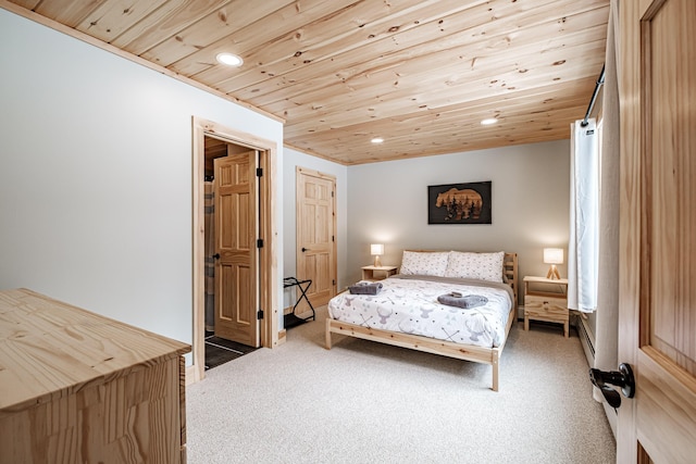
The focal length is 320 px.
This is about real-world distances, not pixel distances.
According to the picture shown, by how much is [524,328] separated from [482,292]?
3.42ft

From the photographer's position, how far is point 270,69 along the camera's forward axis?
7.89 ft

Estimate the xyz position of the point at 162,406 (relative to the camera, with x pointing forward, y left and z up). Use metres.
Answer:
(0.75, 0.44, -0.41)

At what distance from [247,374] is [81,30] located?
2.72m

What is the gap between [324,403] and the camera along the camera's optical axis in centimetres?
231

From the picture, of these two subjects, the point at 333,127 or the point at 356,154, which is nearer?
the point at 333,127

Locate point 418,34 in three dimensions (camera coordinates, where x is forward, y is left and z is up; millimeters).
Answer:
(1968, -433, 1221)

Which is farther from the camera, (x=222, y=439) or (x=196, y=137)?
(x=196, y=137)

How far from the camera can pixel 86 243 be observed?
2.00 meters

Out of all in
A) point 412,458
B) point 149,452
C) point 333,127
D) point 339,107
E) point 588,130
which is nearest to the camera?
point 149,452

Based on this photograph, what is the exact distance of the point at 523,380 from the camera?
8.69 feet

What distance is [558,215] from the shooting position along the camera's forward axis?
4227 mm

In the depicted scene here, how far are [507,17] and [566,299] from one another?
3248 millimetres

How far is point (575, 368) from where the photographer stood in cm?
286

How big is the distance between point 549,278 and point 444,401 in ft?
8.27

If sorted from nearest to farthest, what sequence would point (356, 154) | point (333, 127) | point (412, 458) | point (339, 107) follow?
point (412, 458), point (339, 107), point (333, 127), point (356, 154)

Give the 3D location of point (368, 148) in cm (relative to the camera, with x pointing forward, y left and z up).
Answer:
(475, -30, 125)

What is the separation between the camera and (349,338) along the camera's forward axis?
3701 millimetres

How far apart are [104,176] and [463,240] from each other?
4.37 m

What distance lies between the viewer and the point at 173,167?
2479 millimetres

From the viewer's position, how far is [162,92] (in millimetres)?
2414

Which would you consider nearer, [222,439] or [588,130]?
[222,439]

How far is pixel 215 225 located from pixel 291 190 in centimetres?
127
